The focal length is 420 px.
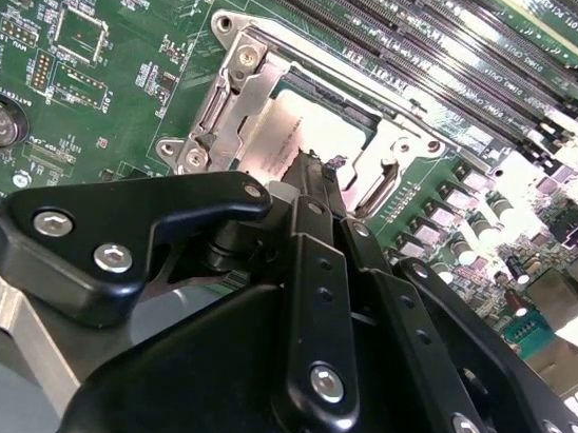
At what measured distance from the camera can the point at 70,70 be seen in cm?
15.6

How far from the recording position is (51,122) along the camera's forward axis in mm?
168

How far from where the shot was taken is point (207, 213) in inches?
3.83

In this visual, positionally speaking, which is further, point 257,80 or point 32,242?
point 257,80

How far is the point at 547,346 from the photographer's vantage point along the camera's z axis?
0.704ft

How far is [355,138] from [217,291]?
10.8 centimetres

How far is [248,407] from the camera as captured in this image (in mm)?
62

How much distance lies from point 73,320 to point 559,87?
0.570 feet

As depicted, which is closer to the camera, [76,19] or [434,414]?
[434,414]

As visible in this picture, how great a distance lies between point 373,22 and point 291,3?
2.9 cm

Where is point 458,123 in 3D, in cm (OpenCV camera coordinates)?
(6.7, -3.7, 16.4)

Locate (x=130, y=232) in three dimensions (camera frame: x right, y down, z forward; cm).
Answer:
(-3.0, 0.3, 7.8)

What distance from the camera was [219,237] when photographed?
0.351ft

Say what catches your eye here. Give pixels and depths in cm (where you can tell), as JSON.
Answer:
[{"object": "cpu cover", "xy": [219, 104], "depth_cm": 15.6}, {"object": "bent wire lever", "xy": [377, 190]}]

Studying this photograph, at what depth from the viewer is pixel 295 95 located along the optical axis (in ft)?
0.503

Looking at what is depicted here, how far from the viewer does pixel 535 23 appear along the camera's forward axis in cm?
14.4

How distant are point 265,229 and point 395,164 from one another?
0.084 m

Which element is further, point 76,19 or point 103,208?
point 76,19
